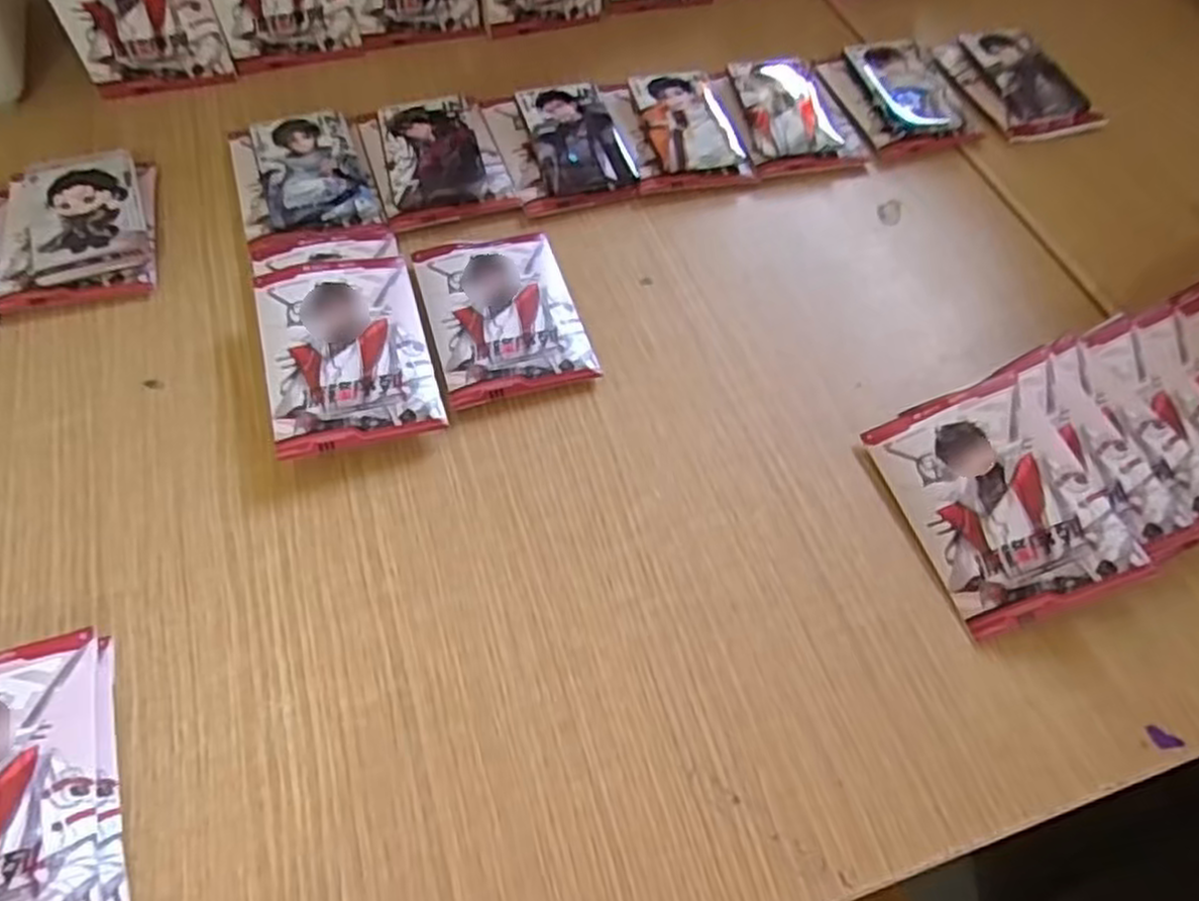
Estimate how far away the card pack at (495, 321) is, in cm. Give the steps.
Edge pixels: (486, 241), (524, 394)
True size ≈ 7.9 cm
Size in the image = √((524 − 486)² + (394 − 241)²) = 158 px
Focal length ≈ 770 px
Depth = focal length × true size ÷ size in the image = 770 × 7.9 ÷ 158 = 38.5 cm
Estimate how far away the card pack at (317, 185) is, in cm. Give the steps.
Edge pixels: (237, 191), (369, 169)
True size ≈ 7.4 cm
Size in the image = √((369 − 237)² + (191 − 169)²) = 134 px
Depth = focal length × true size ÷ size in the image = 770 × 7.4 ÷ 134 = 42.5 cm
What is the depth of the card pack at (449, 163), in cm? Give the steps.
Edge pixels: (418, 102), (458, 221)
True size ≈ 7.2 cm
Size in the image = √((458 − 418)² + (221 − 102)²) = 126 px
Depth = focal length × true size ÷ size in the image = 770 × 7.2 ÷ 126 = 44.0 cm
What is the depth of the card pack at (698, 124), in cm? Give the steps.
Edge pixels: (683, 71), (699, 188)
True size ≈ 7.1 cm
Size in the image = √((699 − 683)² + (188 − 71)²) = 118 px
Depth = focal length × true size ÷ size in the image = 770 × 7.1 ÷ 118 = 46.3 cm
